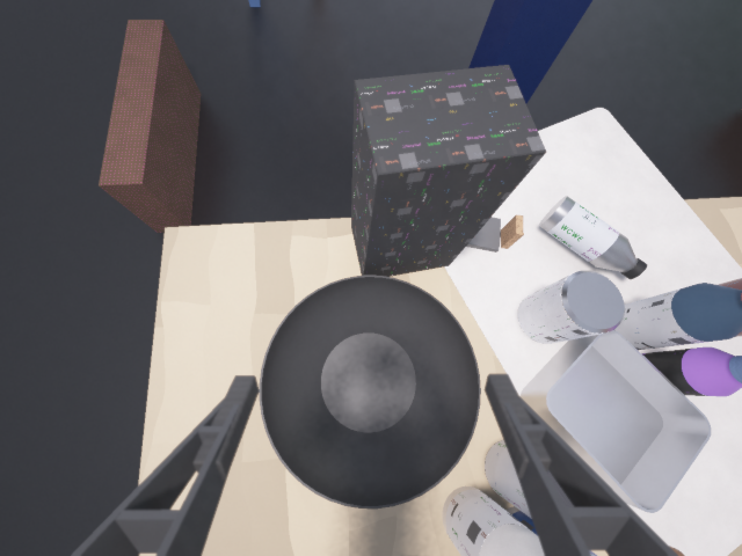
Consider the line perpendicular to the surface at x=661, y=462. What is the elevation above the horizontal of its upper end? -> ~0 degrees
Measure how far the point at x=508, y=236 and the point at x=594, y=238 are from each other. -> ~4.5 in
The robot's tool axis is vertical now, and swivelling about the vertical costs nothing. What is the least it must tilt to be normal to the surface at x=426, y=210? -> ~90 degrees
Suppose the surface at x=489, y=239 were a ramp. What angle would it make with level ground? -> ~0 degrees
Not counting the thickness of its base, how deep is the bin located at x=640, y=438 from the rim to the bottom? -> ~2.3 in
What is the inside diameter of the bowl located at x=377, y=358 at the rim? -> ~9.5 in
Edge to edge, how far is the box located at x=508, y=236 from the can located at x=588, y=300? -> ~3.0 in
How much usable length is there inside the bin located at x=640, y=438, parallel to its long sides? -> ~6.1 in
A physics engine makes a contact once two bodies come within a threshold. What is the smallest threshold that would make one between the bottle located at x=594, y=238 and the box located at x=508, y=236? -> ~1.7 in
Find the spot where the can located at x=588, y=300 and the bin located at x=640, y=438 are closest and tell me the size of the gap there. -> ~0.4 in
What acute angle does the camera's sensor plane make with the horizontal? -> ~18 degrees
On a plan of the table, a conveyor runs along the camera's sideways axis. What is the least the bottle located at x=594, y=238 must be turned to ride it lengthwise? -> ~40 degrees
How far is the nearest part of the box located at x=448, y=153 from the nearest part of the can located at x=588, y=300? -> ~4.5 in
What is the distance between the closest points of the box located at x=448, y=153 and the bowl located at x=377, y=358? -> ~0.5 in
